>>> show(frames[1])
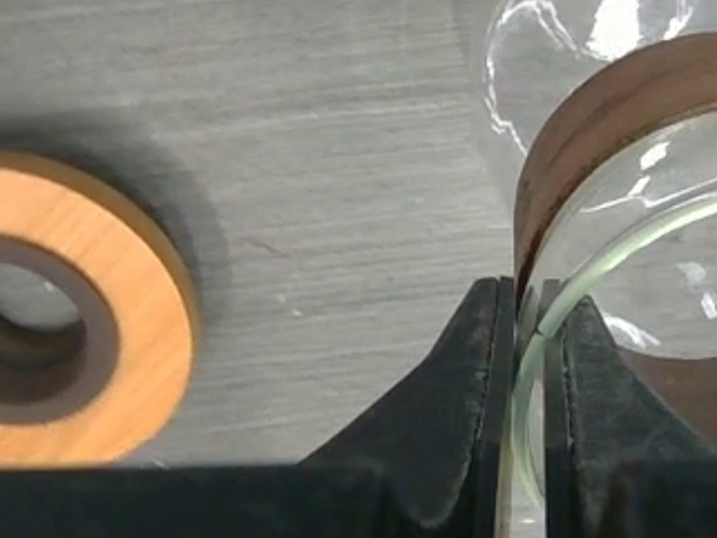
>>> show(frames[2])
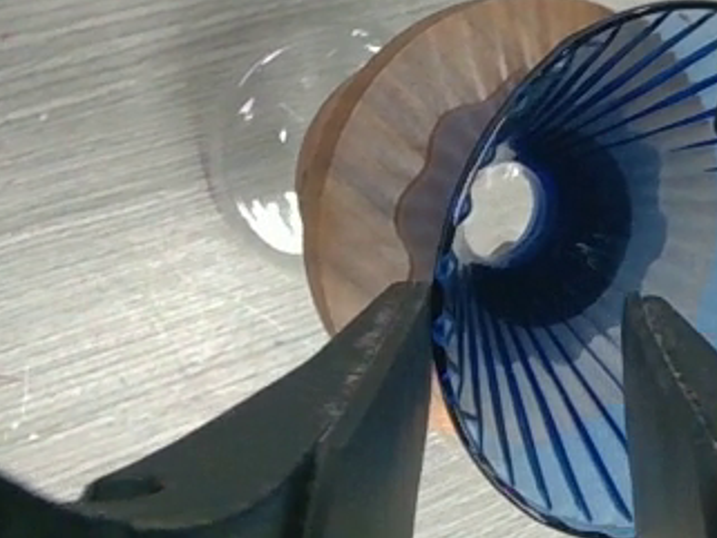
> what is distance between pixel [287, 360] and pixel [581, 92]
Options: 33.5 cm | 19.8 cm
19.8 cm
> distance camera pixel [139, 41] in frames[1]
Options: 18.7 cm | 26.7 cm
26.7 cm
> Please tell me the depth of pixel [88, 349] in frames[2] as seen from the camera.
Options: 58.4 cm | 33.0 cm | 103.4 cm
33.0 cm
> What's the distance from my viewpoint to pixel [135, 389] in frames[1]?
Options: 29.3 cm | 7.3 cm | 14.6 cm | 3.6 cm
29.3 cm
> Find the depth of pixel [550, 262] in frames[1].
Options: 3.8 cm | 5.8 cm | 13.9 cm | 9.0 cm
13.9 cm
